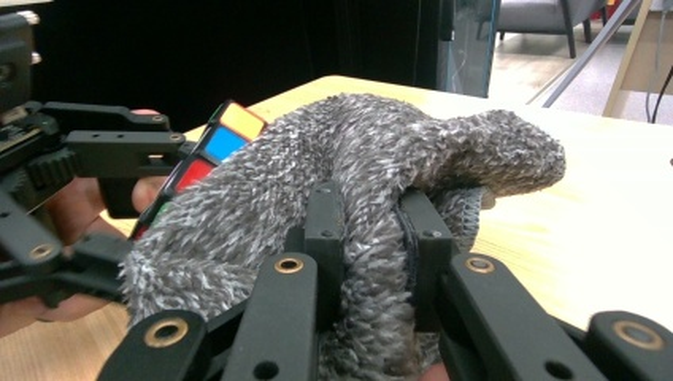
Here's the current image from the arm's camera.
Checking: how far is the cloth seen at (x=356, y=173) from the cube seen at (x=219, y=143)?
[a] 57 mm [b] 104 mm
b
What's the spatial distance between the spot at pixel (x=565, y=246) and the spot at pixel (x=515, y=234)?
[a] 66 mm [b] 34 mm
b
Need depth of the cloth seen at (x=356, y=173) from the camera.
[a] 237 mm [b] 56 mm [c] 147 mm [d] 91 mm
d
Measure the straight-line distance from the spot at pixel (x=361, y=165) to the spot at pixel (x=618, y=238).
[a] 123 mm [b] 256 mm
b
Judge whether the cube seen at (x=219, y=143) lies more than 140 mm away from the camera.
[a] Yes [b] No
a
